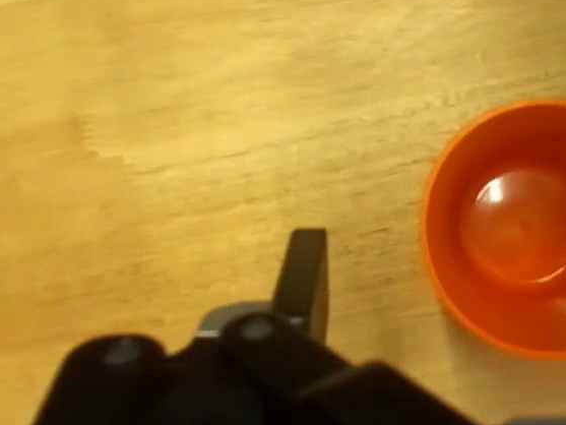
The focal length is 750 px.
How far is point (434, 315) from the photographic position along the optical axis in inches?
11.80

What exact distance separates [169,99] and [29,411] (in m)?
0.145

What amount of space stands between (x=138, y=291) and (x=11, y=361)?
6.3 cm

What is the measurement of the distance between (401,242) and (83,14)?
0.170 m

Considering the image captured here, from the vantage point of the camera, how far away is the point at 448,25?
0.300 metres

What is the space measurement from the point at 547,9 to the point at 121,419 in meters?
0.254

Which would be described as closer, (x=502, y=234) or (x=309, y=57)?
(x=502, y=234)

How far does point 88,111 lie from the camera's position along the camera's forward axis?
13.21 inches

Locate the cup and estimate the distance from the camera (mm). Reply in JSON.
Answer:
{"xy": [552, 235], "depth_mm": 274}

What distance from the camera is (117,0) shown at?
334mm

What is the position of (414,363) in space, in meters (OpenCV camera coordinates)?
(0.053, 0.061, 0.301)

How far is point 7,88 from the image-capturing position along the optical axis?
34.5 centimetres

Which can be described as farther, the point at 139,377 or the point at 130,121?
the point at 130,121

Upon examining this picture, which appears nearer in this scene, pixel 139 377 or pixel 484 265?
pixel 139 377

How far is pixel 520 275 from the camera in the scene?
27.9 centimetres

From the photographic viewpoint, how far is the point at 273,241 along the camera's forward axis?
316 mm

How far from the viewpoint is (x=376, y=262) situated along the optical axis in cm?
30.6

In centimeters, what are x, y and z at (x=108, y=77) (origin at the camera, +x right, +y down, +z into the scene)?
(-7.4, -5.8, 33.4)
